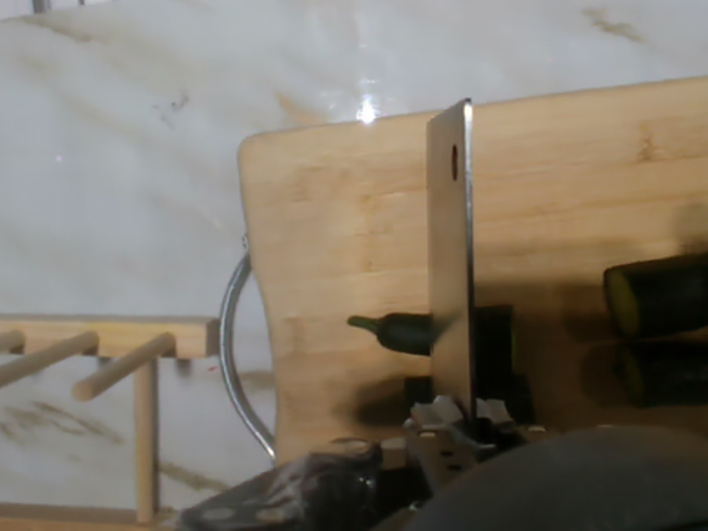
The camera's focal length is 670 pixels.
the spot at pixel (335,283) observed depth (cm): 35
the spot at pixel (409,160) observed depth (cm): 34
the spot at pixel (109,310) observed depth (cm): 38
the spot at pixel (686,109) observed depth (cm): 33
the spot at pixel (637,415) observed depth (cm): 34
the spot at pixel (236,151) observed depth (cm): 37
